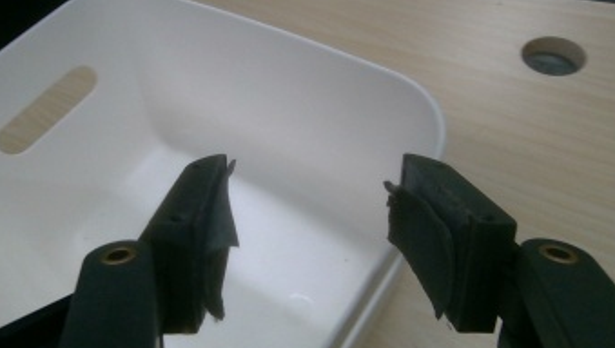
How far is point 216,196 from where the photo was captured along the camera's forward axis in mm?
85

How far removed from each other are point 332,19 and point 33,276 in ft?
1.191

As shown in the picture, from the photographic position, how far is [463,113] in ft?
1.107

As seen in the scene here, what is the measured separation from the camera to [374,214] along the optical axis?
279 millimetres

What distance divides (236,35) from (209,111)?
83 millimetres

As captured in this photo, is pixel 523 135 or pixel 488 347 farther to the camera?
pixel 523 135

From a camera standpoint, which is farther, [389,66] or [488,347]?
[389,66]

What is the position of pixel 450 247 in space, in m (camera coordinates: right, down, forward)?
(0.027, 0.014, 0.079)

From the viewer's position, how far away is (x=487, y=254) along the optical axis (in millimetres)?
74

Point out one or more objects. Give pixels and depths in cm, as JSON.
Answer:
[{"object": "bin", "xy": [120, 57], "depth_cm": 28.8}]

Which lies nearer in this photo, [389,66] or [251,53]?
[251,53]

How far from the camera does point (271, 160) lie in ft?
1.004

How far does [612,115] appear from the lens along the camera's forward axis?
1.040 ft

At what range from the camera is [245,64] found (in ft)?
0.836

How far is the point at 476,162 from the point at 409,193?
24.0cm

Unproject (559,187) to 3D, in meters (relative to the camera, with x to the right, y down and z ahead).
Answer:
(0.178, 0.009, 0.292)

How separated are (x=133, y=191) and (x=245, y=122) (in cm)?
11.4

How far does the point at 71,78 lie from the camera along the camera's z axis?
437 mm
